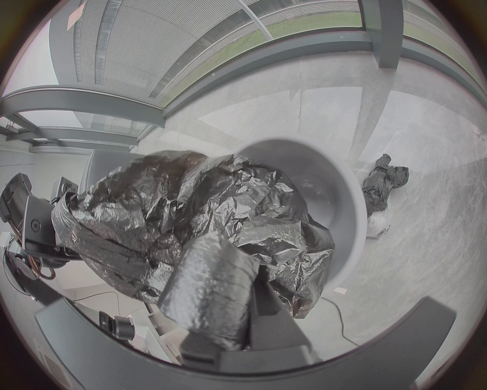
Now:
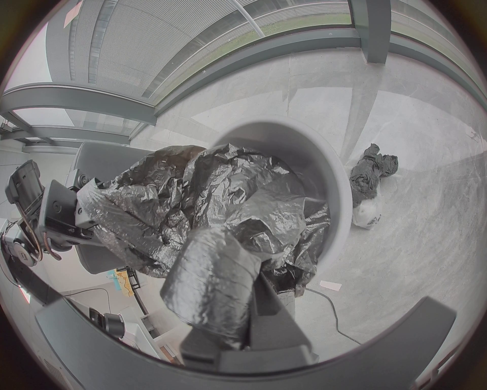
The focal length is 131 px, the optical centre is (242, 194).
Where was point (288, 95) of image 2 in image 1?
[300, 100]
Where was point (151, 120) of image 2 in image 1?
[159, 122]
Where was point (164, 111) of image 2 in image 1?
[173, 113]
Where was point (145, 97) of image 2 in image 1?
[151, 98]
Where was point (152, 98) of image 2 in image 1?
[159, 99]
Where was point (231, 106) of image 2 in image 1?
[242, 110]
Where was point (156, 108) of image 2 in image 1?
[164, 110]
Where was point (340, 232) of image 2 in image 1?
[353, 252]
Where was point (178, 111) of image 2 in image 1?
[187, 113]
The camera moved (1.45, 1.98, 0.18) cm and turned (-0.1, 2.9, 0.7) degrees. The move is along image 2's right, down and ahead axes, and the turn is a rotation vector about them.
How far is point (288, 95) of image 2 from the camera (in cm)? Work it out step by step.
Same point in image 1: (300, 100)
Lens distortion: too large to triangulate
Depth by eye ≈ 35.3 cm
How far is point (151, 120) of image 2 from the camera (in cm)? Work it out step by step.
Same point in image 1: (159, 122)
Lens distortion: too large to triangulate
Depth by eye ≈ 94.1 cm
